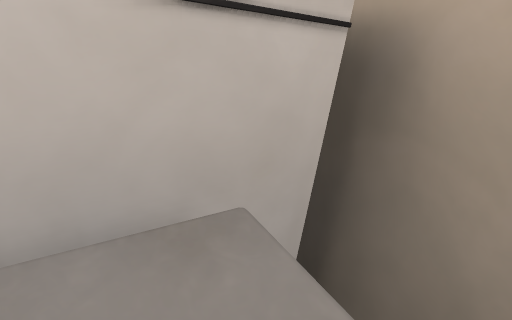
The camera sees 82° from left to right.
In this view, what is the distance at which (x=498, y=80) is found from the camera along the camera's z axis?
562 millimetres

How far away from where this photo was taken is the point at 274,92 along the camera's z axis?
0.581 metres

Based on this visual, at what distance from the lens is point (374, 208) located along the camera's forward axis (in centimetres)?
83.4

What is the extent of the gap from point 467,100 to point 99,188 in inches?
28.57

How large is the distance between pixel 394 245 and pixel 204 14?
2.405 ft

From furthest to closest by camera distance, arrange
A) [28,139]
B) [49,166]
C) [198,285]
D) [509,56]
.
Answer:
[509,56], [49,166], [28,139], [198,285]

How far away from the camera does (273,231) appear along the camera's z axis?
29.98 inches

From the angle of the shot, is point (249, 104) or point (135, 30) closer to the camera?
point (135, 30)

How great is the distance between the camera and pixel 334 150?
36.62 inches

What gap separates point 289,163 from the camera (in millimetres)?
689

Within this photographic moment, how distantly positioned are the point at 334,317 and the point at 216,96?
0.383m

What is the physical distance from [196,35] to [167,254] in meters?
0.327

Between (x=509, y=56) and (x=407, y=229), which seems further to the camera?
(x=407, y=229)

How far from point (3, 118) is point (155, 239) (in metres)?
0.250

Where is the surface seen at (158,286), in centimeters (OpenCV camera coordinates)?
(-9.3, 12.1, 27.9)

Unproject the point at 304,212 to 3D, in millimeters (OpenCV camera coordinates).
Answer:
(133, 144, 802)

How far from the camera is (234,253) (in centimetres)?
33.1

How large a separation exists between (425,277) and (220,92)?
0.678 metres

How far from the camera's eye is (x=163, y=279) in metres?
0.287

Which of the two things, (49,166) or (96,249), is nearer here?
(96,249)

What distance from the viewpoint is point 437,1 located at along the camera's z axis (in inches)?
24.83

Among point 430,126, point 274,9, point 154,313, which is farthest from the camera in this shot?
point 430,126

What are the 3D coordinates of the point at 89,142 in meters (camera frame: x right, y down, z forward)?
(-0.247, -0.026, 0.434)
